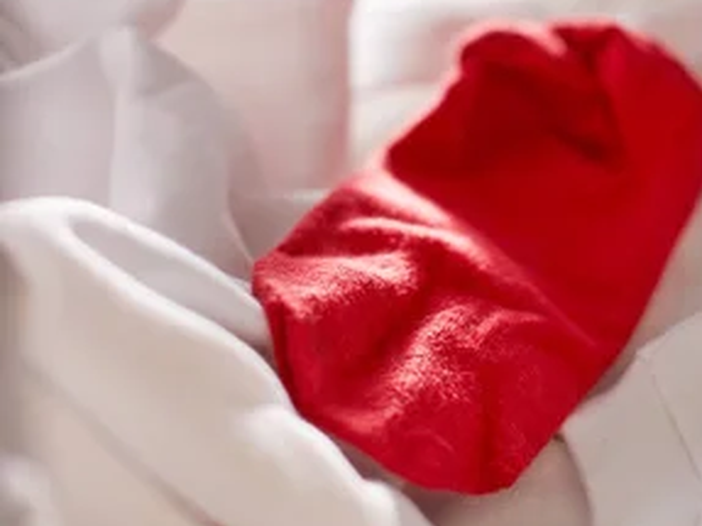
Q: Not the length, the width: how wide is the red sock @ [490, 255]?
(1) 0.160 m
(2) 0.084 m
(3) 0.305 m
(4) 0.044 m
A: 2
